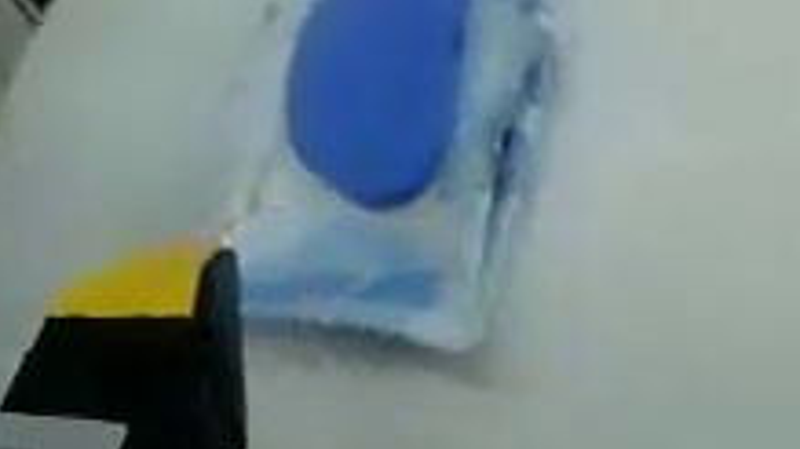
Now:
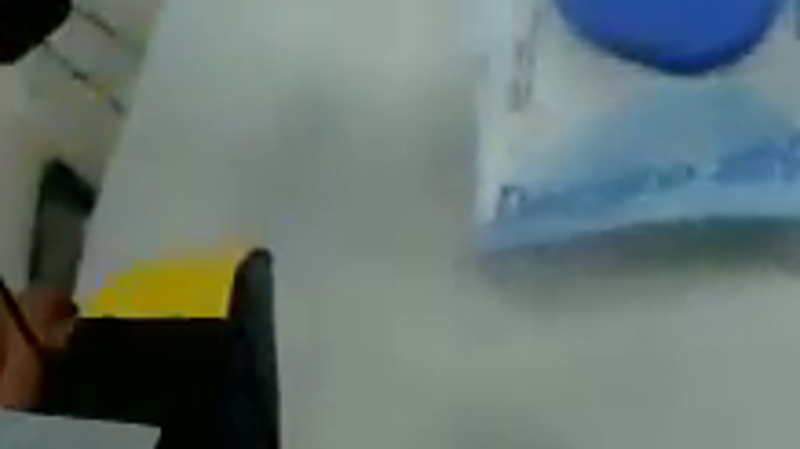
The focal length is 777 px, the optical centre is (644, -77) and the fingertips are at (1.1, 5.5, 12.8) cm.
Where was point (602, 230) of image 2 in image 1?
[286, 319]
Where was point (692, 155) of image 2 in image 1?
[357, 272]
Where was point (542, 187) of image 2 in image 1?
[256, 277]
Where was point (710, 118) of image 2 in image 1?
[375, 247]
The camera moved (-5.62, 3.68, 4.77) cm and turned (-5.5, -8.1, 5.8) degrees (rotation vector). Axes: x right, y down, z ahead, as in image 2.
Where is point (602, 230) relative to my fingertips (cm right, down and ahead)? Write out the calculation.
Match in image 1: (286, 319)
Lens distortion: too large to triangulate
Estimated depth ≈ 16.0 cm
Right of the camera ≈ -0.9 cm
Down from the camera ≈ 6.7 cm
Offset = (right, down, depth) - fingertips = (-0.9, 6.7, 16.0) - (1.1, 5.5, 12.8) = (-2.0, 1.2, 3.2) cm
Between the fingers? no
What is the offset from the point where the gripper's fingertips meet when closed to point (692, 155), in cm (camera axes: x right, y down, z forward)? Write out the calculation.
Match in image 1: (357, 272)
Lens distortion: too large to triangulate
Estimated depth ≈ 16.9 cm
Right of the camera ≈ 1.1 cm
Down from the camera ≈ 5.2 cm
Offset = (right, down, depth) - fingertips = (1.1, 5.2, 16.9) - (1.1, 5.5, 12.8) = (0.0, -0.3, 4.1) cm
Between the fingers? no
